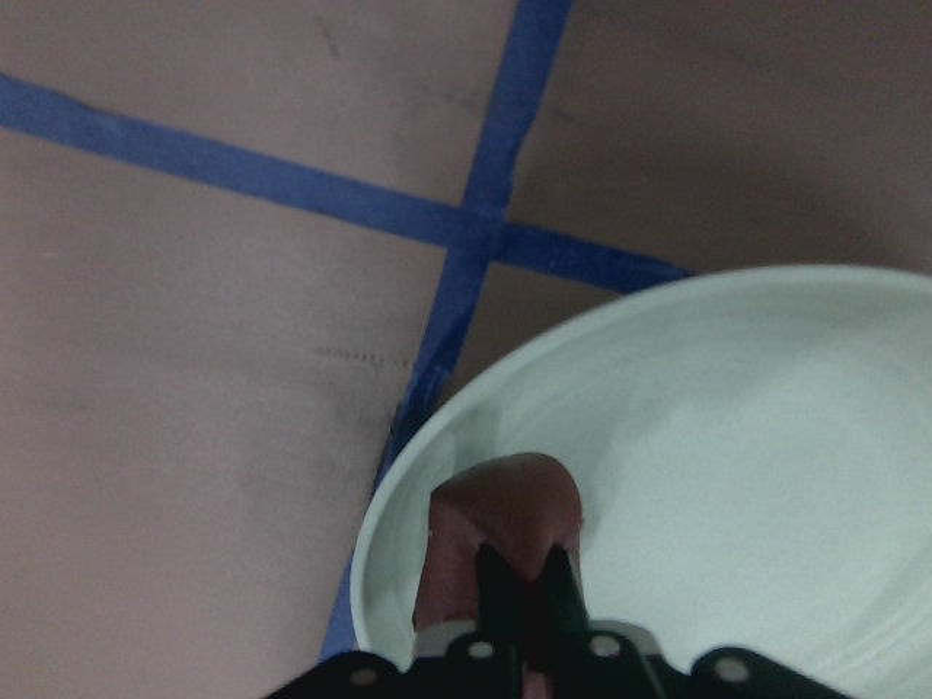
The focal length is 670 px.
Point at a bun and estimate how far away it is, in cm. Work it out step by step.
Location: (503, 510)
Opposite edges: (423, 570), (574, 483)
Span in pixels = sqrt((574 - 423)**2 + (570 - 483)**2) = 174 px
True span ~ 4.0 cm
Depth = focal length * true span / span in pixels = 670 * 4.0 / 174 = 15.4 cm
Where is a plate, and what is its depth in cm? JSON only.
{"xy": [728, 466], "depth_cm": 18.3}
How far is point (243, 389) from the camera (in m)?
0.174
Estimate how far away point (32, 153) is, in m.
0.143
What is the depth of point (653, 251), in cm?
15.6
